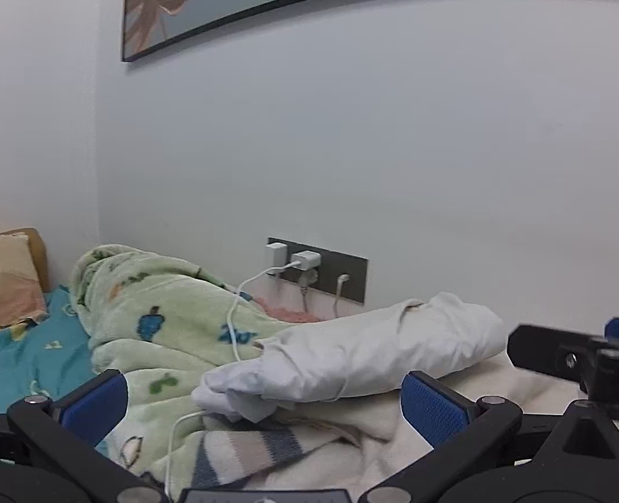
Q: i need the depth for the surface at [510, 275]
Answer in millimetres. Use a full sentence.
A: The surface at [510, 275] appears at a camera distance of 683 millimetres.
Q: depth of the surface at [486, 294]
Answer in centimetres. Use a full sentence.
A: The distance between the lens and the surface at [486, 294] is 71 centimetres.
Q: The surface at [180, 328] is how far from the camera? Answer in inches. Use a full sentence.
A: Measured from the camera, the surface at [180, 328] is 26 inches away.
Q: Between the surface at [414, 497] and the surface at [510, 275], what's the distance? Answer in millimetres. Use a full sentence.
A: The direct distance between the surface at [414, 497] and the surface at [510, 275] works out to 705 millimetres.
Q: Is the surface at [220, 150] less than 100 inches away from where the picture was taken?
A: Yes.
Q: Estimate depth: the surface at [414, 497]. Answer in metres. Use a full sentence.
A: From where the picture was taken, the surface at [414, 497] is about 0.06 metres away.
